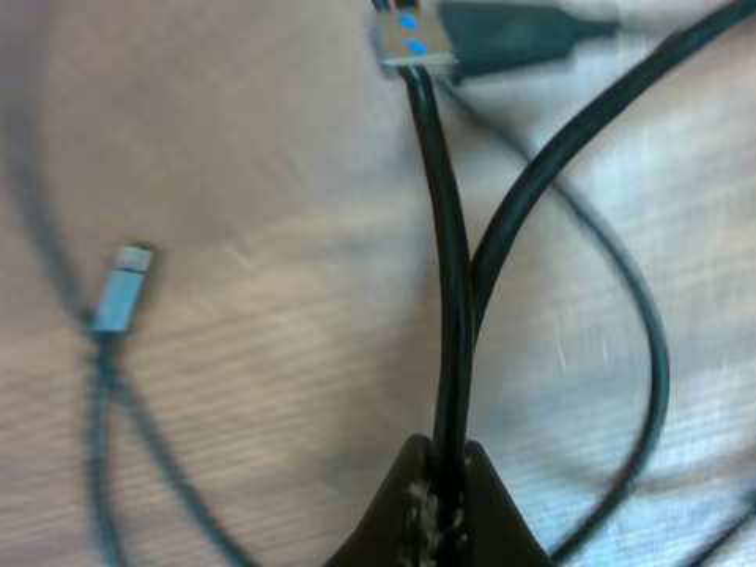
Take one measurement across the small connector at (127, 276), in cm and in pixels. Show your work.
Real size ≈ 3.0 cm
Edge pixels: (107, 332), (138, 246)
Size in pixels = sqrt((138 - 107)^2 + (332 - 246)^2) = 91 px
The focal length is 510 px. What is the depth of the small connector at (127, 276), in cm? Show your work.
Distance from the camera = focal length * real size / size in pixels = 510 * 3.0 / 91 = 16.8 cm
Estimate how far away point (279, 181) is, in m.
0.154
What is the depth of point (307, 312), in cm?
15.8
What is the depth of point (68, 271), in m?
0.164
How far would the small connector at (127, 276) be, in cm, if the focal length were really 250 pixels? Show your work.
Distance from the camera = focal length * real size / size in pixels = 250 * 3.0 / 91 = 8.2 cm
